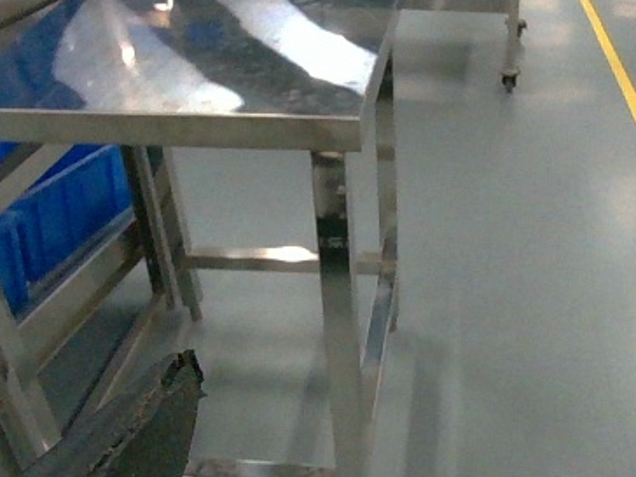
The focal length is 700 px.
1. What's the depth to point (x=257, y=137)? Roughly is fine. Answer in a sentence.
I'd say 73 centimeters.
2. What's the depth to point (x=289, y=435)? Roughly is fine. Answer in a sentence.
I'd say 140 centimeters.
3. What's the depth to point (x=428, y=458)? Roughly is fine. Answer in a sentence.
I'd say 132 centimeters.
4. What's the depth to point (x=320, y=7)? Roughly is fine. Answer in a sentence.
I'd say 108 centimeters.
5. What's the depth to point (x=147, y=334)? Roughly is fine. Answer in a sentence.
I'd say 164 centimeters.
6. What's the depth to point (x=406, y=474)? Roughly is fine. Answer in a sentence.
I'd say 129 centimeters.
